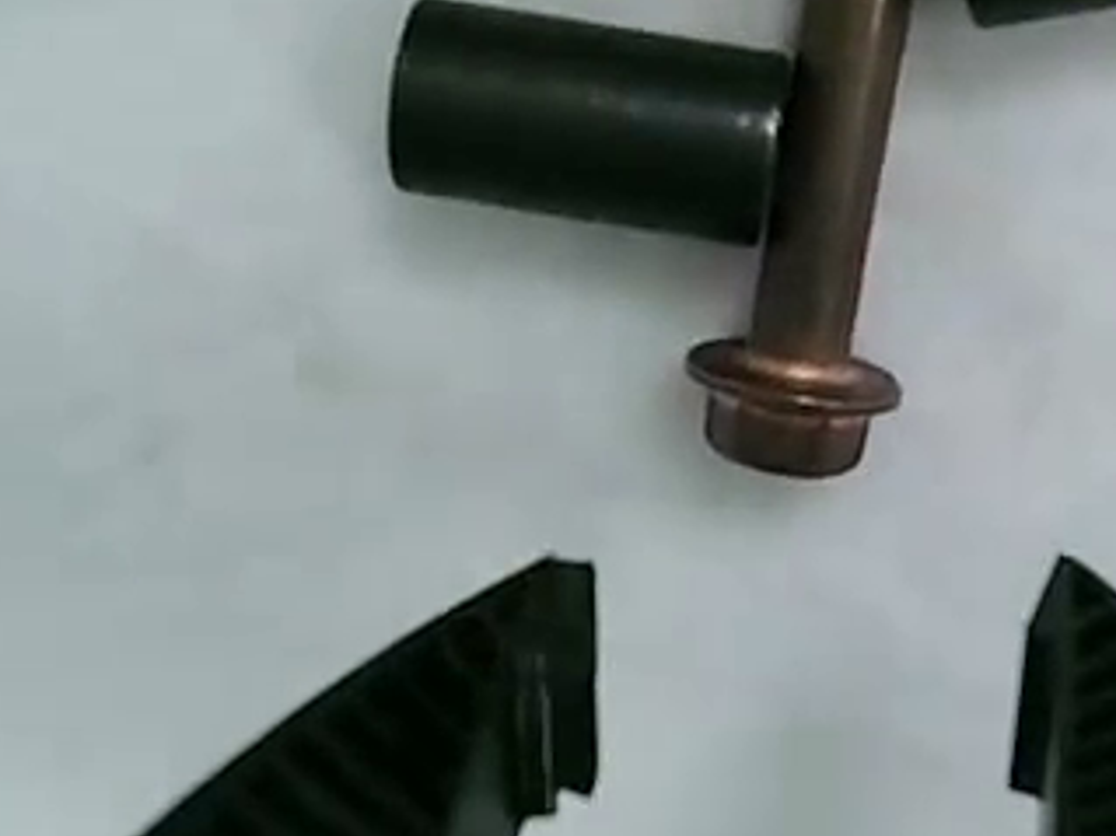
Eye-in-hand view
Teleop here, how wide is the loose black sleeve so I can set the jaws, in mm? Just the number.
18
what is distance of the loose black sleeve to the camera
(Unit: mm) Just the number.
140
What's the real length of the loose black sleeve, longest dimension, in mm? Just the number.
34
